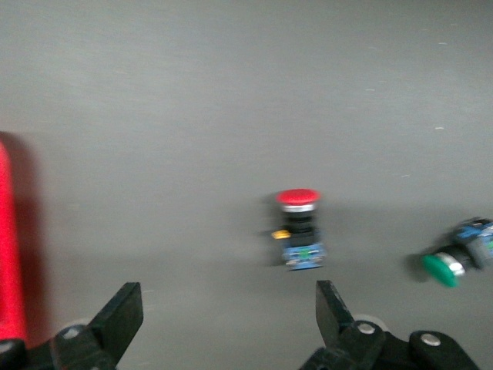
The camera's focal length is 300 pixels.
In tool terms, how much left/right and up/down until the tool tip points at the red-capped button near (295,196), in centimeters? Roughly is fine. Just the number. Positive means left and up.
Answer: -5, +4
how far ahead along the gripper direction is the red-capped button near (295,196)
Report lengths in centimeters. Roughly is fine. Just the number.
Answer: 13
